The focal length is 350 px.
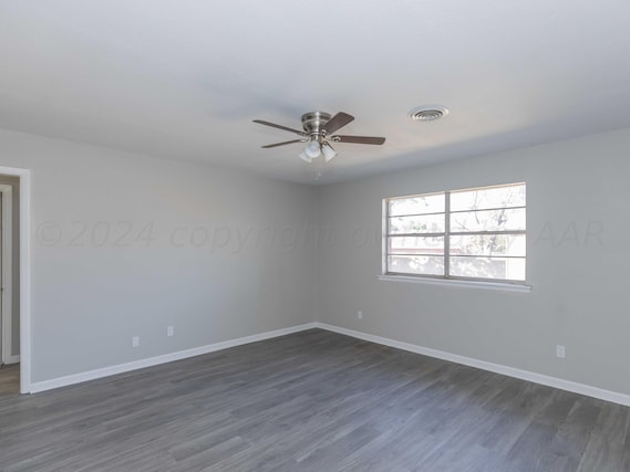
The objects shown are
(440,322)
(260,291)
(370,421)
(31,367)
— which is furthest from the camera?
(260,291)

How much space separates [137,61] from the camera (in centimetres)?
208

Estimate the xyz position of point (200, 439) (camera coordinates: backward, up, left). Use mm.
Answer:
(-2672, -1552, 868)

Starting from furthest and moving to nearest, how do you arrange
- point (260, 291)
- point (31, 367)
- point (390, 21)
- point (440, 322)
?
point (260, 291) → point (440, 322) → point (31, 367) → point (390, 21)

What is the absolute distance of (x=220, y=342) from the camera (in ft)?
16.2

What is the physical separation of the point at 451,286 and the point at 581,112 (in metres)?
2.37

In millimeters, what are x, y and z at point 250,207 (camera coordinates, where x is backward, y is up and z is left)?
(-5316, 436, 974)

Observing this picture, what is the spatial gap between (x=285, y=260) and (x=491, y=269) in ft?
10.0

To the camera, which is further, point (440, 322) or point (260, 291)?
point (260, 291)

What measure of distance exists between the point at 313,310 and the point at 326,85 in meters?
4.51

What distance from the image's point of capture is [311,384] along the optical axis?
3.72 m

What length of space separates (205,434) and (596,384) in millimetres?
3632

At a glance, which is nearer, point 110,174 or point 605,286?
point 605,286

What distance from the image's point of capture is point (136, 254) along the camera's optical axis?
4.20 metres

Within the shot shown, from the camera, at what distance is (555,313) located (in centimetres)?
362

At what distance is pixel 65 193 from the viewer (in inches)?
146

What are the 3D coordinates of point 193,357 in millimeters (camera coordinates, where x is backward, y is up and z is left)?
(-4573, -1587, 1586)

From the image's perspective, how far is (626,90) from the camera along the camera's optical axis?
239cm

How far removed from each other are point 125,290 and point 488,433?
3.96 metres

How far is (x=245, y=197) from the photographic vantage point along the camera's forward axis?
5.25 m

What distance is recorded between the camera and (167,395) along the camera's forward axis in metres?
3.44

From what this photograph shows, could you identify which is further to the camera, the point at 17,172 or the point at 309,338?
the point at 309,338

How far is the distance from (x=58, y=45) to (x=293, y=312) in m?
4.73
